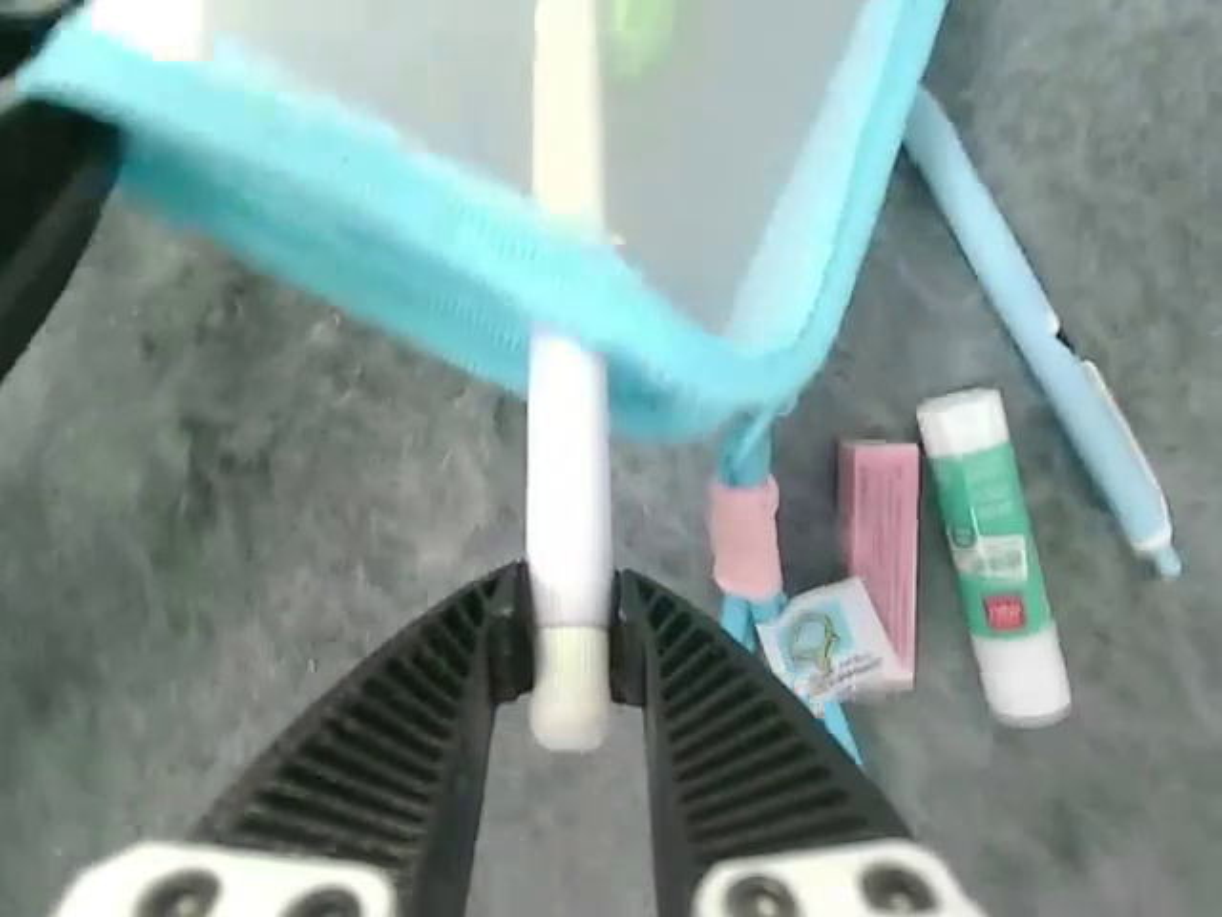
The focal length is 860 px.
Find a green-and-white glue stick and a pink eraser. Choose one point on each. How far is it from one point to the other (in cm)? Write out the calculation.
Green-and-white glue stick: at (965, 430), depth ~ 20.6 cm
Pink eraser: at (881, 472), depth ~ 20.7 cm
Gap across the image ~ 2.2 cm
Depth gap = 20.7 - 20.6 = 0.1 cm
Straight-line distance = sqrt(gap across the image**2 + depth gap**2) = sqrt(2.2**2 + 0.1**2) = 2.2 cm
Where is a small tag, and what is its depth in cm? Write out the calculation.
Pixel: (829, 650)
Edge pixels: (802, 596), (853, 699)
Span in the image = sqrt((853 - 802)**2 + (699 - 596)**2) = 115 px
Actual span ~ 2.9 cm
Distance from the camera = focal length * actual span / span in the image = 860 * 2.9 / 115 = 21.7 cm
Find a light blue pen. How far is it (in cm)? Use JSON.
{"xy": [1072, 381], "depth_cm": 21.4}
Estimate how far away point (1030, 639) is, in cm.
21.0
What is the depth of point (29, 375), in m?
0.207
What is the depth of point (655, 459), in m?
0.218
